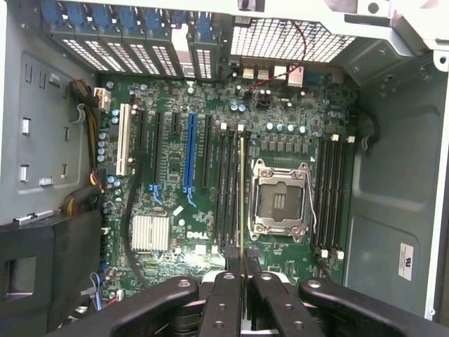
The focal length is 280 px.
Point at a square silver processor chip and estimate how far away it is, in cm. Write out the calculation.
Position in the image: (278, 212)
Endpoints: (277, 234), (282, 168)
Span in the image = √((282 − 277)² + (234 − 168)²) = 66 px
Physical span ≈ 8.3 cm
Depth = focal length × physical span ÷ span in the image = 280 × 8.3 ÷ 66 = 35.2 cm
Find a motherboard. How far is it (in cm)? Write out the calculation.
Position in the image: (248, 166)
Endpoints: (106, 186), (350, 183)
Span in the image = √((350 − 106)² + (186 − 183)²) = 244 px
Physical span ≈ 30.5 cm
Depth = focal length × physical span ÷ span in the image = 280 × 30.5 ÷ 244 = 35.0 cm
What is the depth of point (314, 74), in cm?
33.3
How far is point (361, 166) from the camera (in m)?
0.343
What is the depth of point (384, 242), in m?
0.281
